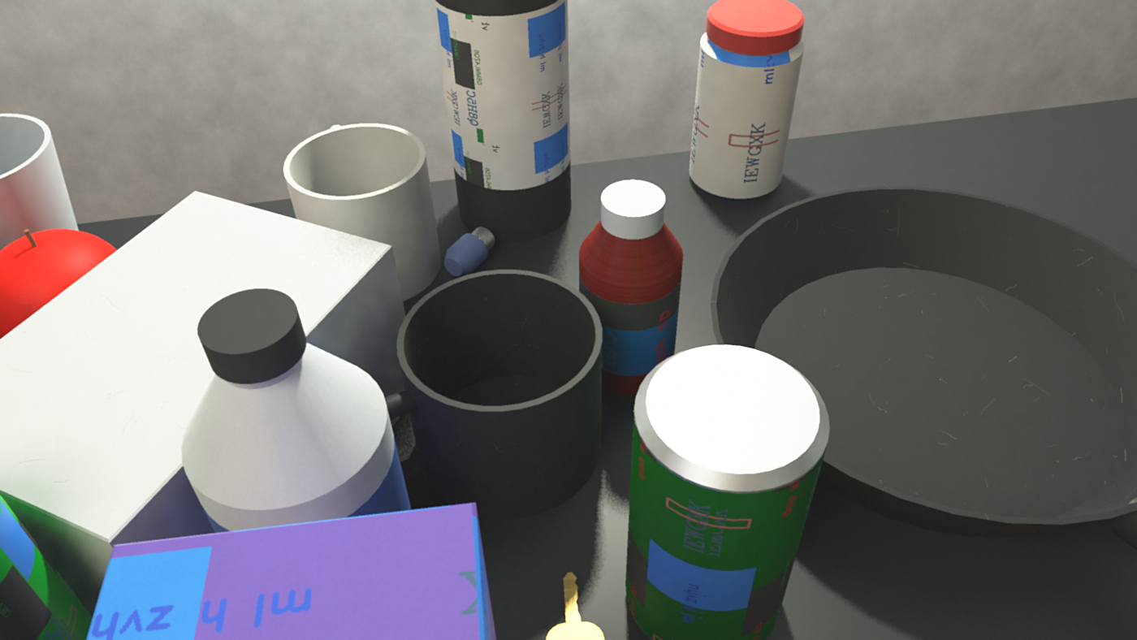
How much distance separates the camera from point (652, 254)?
415 millimetres

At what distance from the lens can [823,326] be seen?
498mm

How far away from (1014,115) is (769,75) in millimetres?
264

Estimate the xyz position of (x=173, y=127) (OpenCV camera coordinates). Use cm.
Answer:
(-41.1, -20.1, 91.5)

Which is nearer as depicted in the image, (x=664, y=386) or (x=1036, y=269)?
(x=664, y=386)

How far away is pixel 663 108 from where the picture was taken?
39.80 inches

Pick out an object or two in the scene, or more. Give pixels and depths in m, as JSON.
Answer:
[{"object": "mug", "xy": [375, 213], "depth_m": 0.480}, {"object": "plug", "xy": [469, 252], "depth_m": 0.532}]

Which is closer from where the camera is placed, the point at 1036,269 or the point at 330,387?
the point at 330,387

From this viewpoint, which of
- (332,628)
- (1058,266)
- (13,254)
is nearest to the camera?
(332,628)

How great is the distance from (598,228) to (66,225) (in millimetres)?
330

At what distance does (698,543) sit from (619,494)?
12.2 centimetres

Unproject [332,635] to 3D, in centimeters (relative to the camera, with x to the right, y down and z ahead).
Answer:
(-4.3, 5.7, 15.9)

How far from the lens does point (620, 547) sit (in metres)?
0.399

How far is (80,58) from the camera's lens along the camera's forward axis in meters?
0.852

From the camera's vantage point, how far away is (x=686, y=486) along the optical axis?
0.930 ft

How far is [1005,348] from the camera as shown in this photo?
1.583 ft

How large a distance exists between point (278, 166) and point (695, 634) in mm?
784

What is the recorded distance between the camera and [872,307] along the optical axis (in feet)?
1.671
